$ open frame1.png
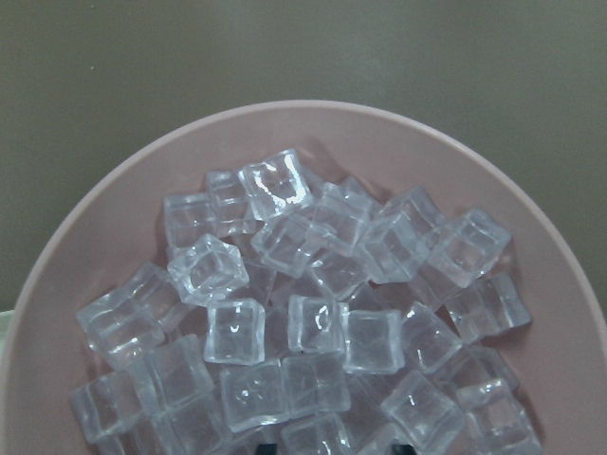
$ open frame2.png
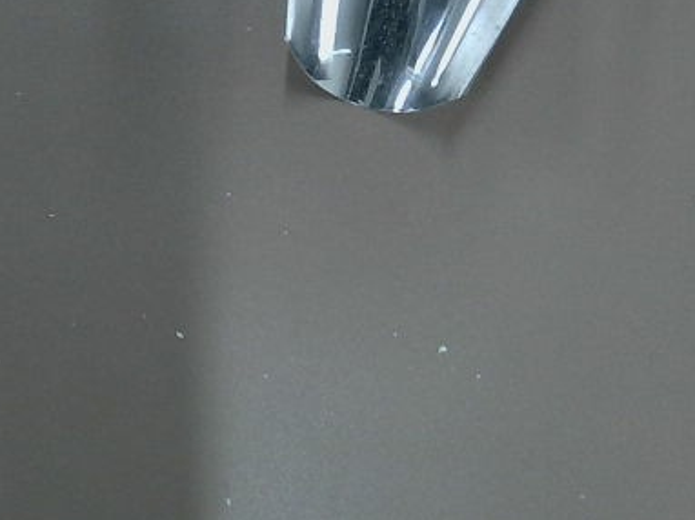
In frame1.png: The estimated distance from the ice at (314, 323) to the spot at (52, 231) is 17.9 centimetres.
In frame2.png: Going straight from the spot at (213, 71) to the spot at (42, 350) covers 12.8 centimetres.
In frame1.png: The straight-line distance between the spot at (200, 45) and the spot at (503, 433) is 29.6 centimetres.
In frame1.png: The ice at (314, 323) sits 18.1 centimetres from the camera.
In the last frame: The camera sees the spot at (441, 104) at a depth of 32.2 centimetres.
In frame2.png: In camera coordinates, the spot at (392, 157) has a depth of 32.4 centimetres.
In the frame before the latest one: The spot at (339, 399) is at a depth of 17.1 centimetres.
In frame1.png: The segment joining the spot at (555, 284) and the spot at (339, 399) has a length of 9.2 centimetres.
